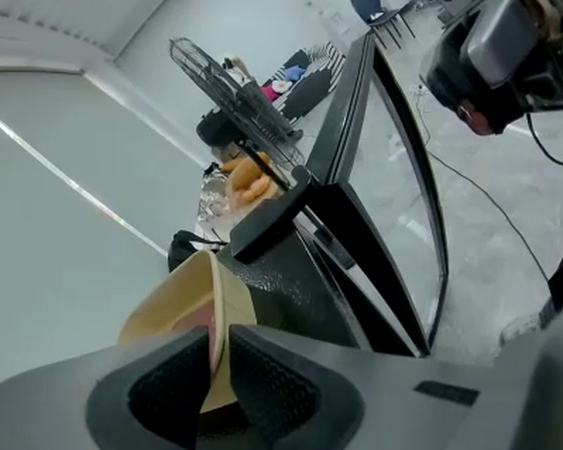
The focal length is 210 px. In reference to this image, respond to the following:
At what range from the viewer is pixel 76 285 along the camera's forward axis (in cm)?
48.3

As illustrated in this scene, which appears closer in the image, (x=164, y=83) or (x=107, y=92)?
(x=107, y=92)

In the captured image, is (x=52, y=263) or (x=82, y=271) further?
(x=82, y=271)

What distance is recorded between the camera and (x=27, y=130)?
20.38 inches

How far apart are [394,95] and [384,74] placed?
2.04 inches

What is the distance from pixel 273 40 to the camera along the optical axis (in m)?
2.73

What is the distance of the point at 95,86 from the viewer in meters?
1.46

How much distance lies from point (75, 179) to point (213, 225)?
99.6 centimetres

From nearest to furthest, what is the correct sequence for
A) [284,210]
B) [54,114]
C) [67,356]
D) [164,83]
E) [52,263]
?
[284,210] < [67,356] < [52,263] < [54,114] < [164,83]

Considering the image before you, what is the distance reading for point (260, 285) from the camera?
171 millimetres

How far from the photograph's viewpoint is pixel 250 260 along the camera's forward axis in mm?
192

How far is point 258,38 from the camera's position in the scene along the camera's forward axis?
2.65m

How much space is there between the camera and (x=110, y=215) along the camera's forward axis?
0.82 meters

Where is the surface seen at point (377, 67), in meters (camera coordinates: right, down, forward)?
(0.199, -0.291, 0.354)

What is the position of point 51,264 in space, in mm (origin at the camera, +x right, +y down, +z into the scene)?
(-735, 141, 427)

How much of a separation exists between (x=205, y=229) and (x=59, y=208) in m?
1.03

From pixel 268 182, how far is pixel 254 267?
1.27 m

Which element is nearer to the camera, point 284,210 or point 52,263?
point 284,210

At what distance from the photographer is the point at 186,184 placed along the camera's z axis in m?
1.90

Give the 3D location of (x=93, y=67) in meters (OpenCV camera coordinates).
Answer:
(-1.914, -1.807, 1.387)

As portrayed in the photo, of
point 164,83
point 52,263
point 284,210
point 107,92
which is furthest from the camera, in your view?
point 164,83

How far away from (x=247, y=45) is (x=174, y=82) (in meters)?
1.26

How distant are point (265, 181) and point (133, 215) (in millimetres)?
870
